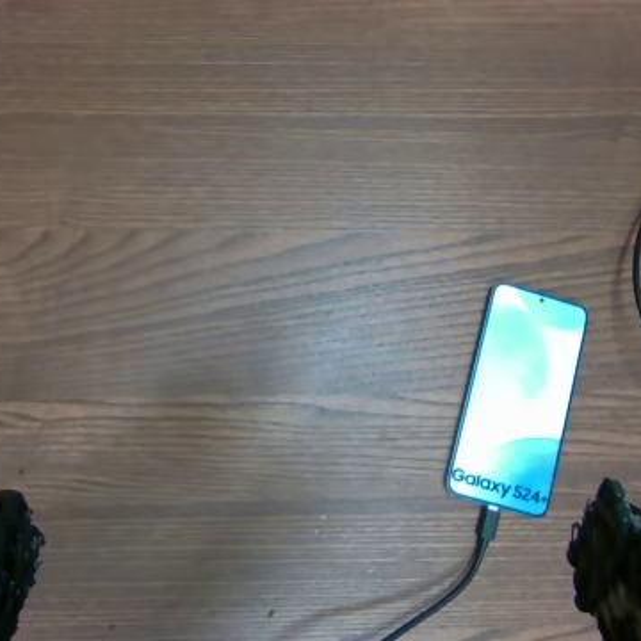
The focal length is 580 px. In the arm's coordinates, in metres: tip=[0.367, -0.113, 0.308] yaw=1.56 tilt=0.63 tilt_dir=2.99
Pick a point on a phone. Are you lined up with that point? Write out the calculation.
Phone: pixel (531, 346)
Spot straight below the gripper: (267, 445)
Gap right in the image ≈ 0.190 m
Gap up in the image ≈ 0.072 m
Image right, in the arm's axes = (cos(yaw), sin(yaw)) = (cos(1.56), sin(1.56)) = (0.011, 1.000)
Image up, in the arm's axes = (-sin(yaw), cos(yaw)) = (-1.000, 0.011)
Move = gap right × image right + gap up × image up = 0.190 × (0.011, 1.000) + 0.072 × (-1.000, 0.011) = (-0.070, 0.191) m
New position = tip + move = (0.367, -0.113) + (-0.070, 0.191) = (0.297, 0.078) m
Length of the move = √((-0.070)² + 0.191²) = 0.203 m
Lined up (within 0.02 m)? 0.203 ≥ 0.02, so no
